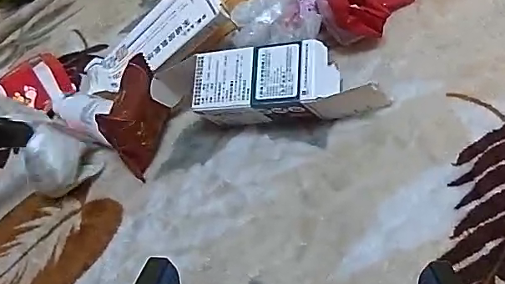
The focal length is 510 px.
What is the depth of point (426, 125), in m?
0.260
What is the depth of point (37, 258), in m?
0.280
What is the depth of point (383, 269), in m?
0.206
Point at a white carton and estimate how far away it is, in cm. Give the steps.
Pixel: (262, 84)
Edges: (286, 43), (291, 117)
Size in pixels = sqrt((291 - 286)^2 + (117 - 43)^2) = 74 px
Physical size ≈ 4.0 cm
Distance from the camera = focal length * physical size / size in pixels = 510 * 4.0 / 74 = 27.6 cm
